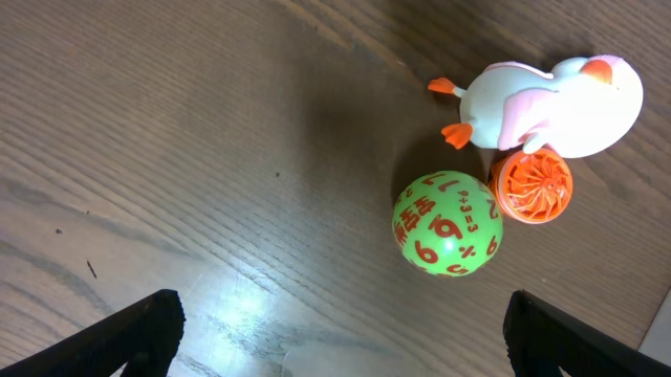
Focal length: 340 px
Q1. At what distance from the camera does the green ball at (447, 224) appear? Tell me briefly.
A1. It's 7.3 inches away.

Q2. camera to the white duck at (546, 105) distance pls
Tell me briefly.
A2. About 7.9 inches from the camera.

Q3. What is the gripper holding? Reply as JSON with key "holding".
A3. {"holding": null}

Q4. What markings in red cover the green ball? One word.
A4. Text

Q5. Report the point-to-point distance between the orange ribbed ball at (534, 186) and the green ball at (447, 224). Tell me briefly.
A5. Around 3.4 inches.

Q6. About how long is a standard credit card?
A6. About 8.6 cm

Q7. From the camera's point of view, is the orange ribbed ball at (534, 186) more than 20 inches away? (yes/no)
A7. no

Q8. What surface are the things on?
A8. A brown wood-grain surface

